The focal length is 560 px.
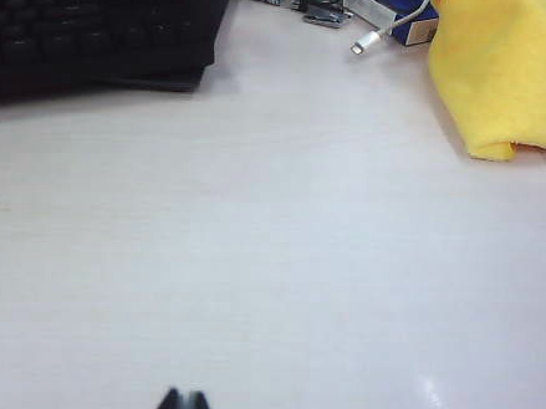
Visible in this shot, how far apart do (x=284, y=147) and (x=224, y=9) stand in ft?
0.67

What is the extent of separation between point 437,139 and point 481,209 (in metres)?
0.07

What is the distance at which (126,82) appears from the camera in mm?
391

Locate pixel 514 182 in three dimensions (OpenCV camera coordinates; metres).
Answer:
(0.148, -0.014, 0.357)

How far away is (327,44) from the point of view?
48.8 centimetres

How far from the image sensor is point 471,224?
322 mm

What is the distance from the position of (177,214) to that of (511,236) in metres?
0.18

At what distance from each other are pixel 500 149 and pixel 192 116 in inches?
7.91

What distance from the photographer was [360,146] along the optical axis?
0.37m

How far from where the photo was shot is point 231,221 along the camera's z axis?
304mm

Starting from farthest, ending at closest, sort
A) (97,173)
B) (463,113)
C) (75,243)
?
(463,113)
(97,173)
(75,243)

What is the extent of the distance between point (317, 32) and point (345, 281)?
29.6cm

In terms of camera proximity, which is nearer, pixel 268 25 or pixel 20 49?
pixel 20 49

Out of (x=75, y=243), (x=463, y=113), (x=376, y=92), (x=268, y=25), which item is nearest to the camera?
(x=75, y=243)

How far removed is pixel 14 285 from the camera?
257 millimetres

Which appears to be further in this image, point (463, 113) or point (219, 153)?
point (463, 113)

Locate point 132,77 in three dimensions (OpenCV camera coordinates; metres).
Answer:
(-0.099, -0.090, 0.390)

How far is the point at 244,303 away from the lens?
263 mm

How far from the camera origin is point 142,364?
0.766 ft

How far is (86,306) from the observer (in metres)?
0.25

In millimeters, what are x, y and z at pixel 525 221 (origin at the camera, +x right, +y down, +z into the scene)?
(142, 9, 329)

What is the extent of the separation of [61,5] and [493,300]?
0.33 m

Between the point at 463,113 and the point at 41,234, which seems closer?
the point at 41,234
